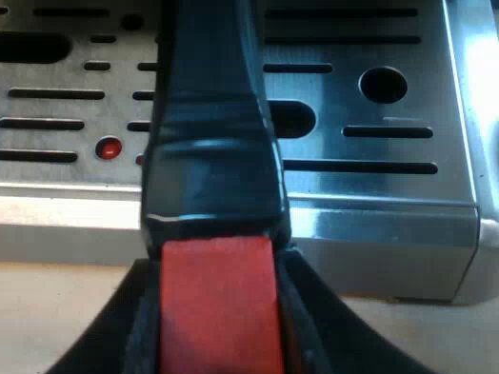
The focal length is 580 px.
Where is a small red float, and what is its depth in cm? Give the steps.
Pixel: (109, 147)
Edges: (96, 148), (122, 148)
Apparent size = 122 - 96 = 26 px
Actual size ~ 1.1 cm
Distance from the camera = focal length * actual size / apparent size = 580 * 1.1 / 26 = 24.5 cm
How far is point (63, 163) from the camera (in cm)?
23.5
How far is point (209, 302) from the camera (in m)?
0.091
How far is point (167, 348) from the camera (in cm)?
8.9
